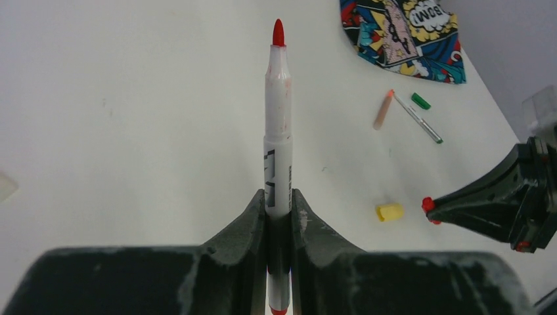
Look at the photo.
The distance from the camera to the surface at (400, 86) is 557 mm.
The straight-line distance between the surface at (417, 167) and the surface at (391, 132) is 74 mm.
The distance from the surface at (423, 167) to the surface at (84, 245) is 502 mm.
